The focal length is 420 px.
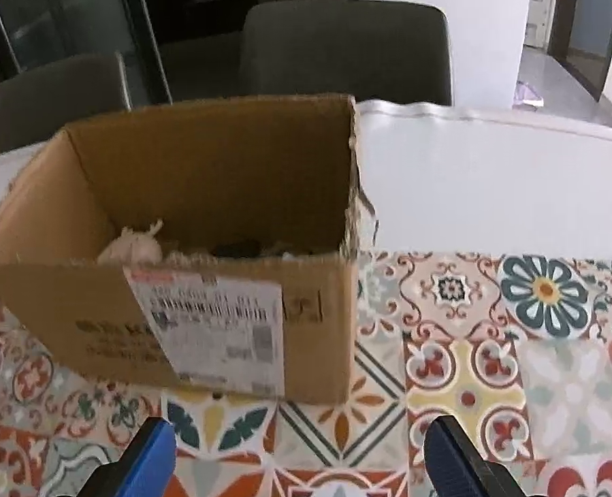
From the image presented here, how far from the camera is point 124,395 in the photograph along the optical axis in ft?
0.980

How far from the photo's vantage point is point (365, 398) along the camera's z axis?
0.934ft

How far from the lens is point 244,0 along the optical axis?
2907mm

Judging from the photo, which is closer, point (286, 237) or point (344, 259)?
point (344, 259)

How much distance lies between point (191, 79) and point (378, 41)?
7.342ft

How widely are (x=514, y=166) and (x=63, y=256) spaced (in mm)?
498

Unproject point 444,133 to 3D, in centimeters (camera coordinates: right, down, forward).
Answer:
(18.3, -15.7, 52.6)

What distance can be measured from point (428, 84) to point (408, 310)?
525mm

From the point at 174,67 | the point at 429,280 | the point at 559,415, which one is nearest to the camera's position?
the point at 559,415

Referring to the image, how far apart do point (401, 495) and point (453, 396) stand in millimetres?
83

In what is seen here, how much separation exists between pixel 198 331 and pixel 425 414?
0.168 meters

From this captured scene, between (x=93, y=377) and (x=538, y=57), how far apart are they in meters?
3.715

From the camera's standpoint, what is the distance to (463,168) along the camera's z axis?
47.0cm

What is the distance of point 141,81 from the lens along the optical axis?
157.0 cm

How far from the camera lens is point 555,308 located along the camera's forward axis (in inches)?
12.73

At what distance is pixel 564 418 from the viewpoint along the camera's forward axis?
0.834 feet

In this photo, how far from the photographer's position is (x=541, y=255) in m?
0.367

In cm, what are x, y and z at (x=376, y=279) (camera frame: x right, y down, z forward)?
(6.1, 2.6, 36.2)

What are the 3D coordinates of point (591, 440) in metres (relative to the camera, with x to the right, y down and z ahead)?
(0.218, 0.135, 0.238)

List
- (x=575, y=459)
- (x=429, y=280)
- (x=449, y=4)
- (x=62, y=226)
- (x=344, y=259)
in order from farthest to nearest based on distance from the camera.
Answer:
(x=449, y=4), (x=429, y=280), (x=62, y=226), (x=575, y=459), (x=344, y=259)

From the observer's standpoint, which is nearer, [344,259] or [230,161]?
[344,259]

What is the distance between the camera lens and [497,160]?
479 mm
